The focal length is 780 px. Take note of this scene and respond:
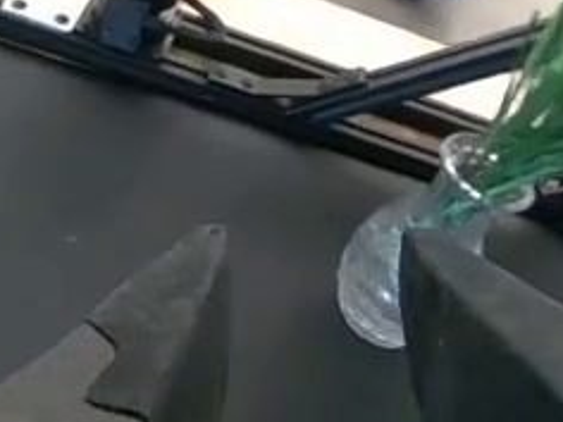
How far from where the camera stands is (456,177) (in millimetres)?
378

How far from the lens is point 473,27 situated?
2.394 metres

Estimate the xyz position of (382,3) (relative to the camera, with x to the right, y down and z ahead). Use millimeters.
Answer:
(305, -627, 2296)

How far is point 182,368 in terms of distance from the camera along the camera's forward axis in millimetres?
69

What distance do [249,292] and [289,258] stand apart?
0.126 feet

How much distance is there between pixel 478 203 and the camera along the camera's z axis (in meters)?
0.372

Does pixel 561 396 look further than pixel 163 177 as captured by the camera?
No

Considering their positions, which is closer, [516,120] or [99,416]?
[99,416]

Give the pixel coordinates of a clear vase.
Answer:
(373, 275)

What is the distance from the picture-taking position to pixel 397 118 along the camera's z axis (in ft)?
1.880

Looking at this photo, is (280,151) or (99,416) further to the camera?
(280,151)

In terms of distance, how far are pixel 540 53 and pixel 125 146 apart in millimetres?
273

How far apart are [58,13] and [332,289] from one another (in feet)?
0.858

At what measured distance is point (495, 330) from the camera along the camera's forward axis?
0.076m

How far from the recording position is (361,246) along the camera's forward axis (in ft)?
1.441

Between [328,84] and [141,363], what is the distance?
1.542 ft

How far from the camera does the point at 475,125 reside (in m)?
0.594

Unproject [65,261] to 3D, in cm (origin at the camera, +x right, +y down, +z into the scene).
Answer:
(-11.8, 2.7, 42.2)
